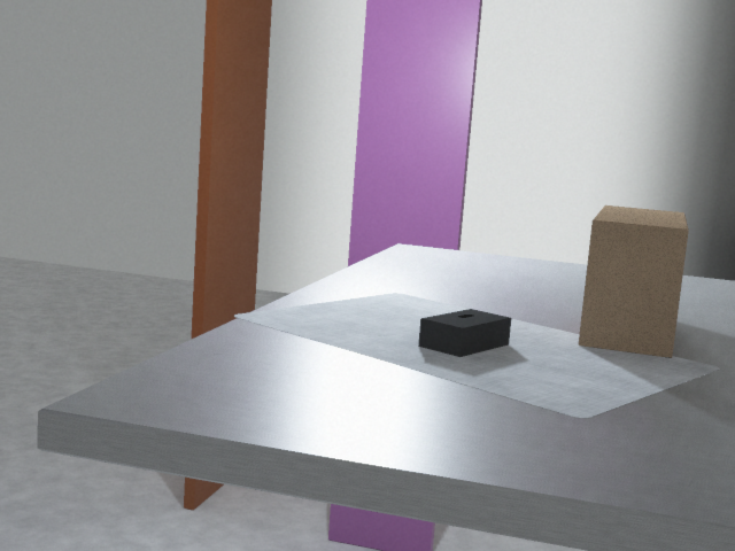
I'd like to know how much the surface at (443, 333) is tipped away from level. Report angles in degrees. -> around 90°
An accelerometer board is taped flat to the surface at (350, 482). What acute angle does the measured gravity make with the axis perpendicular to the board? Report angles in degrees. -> around 90°
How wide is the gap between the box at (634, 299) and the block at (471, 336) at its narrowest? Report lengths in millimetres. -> around 73 mm
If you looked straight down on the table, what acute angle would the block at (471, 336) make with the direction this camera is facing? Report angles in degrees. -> around 39°
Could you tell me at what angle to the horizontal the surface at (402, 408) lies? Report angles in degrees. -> around 0°
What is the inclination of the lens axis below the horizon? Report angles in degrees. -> around 10°
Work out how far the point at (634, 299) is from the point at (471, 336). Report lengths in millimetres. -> around 172 mm
